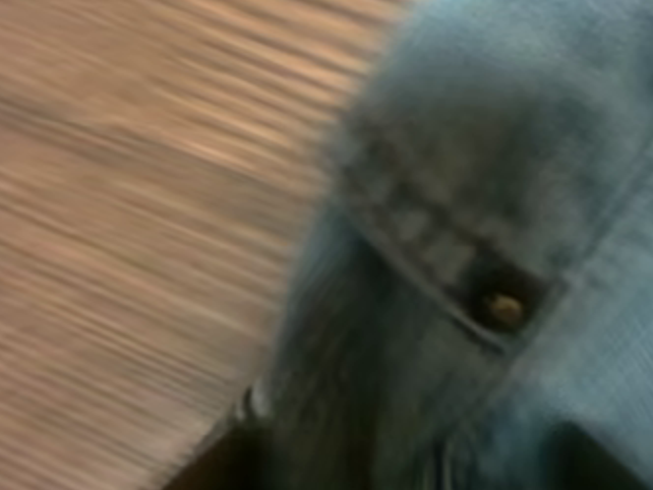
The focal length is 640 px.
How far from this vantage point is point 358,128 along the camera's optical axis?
127mm

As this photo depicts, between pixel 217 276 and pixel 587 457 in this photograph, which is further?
pixel 217 276

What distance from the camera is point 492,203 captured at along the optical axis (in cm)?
12.3

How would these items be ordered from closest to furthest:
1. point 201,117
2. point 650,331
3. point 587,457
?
point 587,457, point 650,331, point 201,117

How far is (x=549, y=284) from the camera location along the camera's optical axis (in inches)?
4.75

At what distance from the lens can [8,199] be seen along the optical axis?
15.1 centimetres

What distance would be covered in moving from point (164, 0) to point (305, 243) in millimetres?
59

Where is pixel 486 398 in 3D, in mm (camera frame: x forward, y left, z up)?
(125, -32, -30)

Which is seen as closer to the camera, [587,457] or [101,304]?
[587,457]

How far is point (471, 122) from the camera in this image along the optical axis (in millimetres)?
122

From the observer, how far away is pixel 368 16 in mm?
125

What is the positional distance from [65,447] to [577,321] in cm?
11.6

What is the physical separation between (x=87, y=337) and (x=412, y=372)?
0.237 feet

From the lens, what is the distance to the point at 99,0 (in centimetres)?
14.1

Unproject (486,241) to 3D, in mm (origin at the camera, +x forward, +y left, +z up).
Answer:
(123, -32, 1)

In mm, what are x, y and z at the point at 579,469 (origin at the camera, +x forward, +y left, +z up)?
(74, -30, -27)

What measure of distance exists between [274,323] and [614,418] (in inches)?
2.79

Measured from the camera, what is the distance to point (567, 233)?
0.120 metres

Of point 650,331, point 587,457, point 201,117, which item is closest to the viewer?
point 587,457

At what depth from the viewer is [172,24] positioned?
5.39 inches

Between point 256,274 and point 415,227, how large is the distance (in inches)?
1.38

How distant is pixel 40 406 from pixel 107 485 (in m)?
0.023
